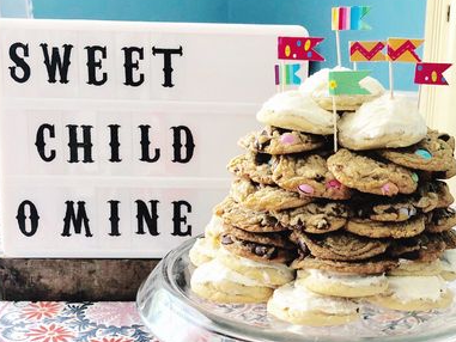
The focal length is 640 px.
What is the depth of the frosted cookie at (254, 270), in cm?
66.0
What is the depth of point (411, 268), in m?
0.664
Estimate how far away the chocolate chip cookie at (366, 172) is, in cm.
62.3
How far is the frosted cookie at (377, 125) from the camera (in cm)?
64.2
